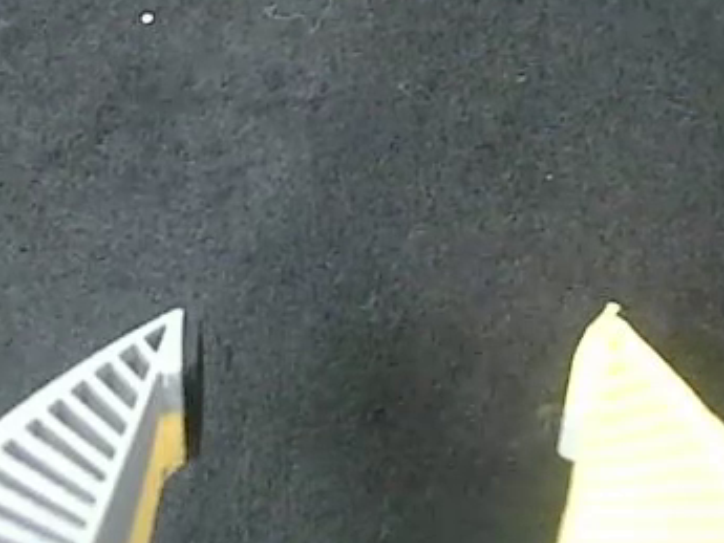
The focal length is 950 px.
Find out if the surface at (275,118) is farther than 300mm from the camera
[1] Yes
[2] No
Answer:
[2]
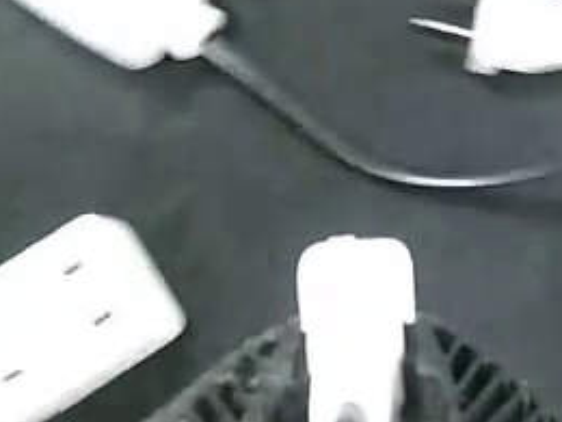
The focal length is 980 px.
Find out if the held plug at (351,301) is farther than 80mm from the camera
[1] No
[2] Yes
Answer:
[2]
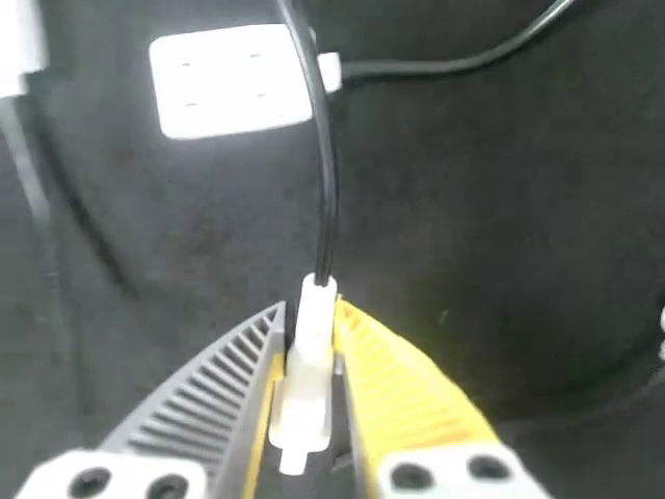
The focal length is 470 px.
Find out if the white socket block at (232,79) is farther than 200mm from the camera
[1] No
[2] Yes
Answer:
[1]
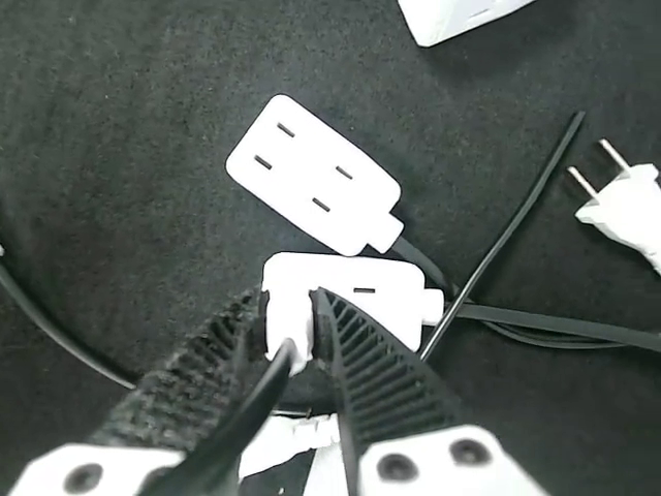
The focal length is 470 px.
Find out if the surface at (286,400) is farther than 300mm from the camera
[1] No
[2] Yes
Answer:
[1]
